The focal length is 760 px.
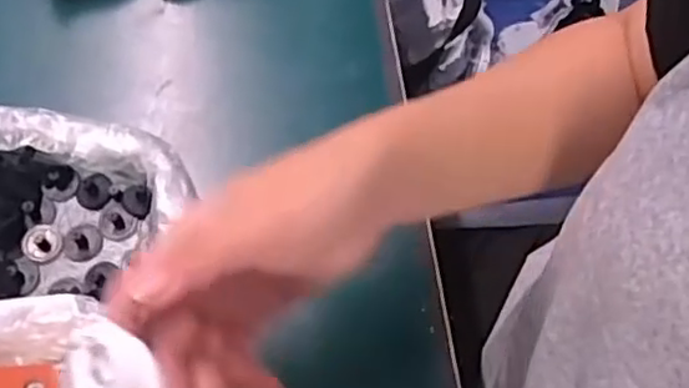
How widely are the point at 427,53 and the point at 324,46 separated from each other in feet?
1.301

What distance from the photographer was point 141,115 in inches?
17.20

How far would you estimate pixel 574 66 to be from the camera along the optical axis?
377mm

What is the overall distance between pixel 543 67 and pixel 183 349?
8.46 inches

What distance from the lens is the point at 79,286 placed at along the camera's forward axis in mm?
397

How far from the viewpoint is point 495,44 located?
0.958m

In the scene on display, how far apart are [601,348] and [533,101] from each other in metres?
0.128

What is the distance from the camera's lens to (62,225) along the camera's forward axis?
41.4cm

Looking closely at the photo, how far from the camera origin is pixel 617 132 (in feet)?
1.277

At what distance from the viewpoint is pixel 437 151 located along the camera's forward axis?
13.36 inches

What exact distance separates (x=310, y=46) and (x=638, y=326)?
0.271 meters

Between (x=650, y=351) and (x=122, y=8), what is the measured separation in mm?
366

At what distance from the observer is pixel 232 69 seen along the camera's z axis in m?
0.459

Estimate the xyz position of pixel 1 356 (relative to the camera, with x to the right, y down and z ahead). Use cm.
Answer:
(-14.7, 6.9, 33.4)

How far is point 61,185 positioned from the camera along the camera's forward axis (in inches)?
16.74

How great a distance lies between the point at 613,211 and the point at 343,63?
221 millimetres

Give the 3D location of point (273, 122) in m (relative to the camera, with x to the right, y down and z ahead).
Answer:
(-0.041, -0.042, 0.445)

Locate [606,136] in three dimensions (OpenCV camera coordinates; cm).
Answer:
(13.6, -3.0, 38.8)
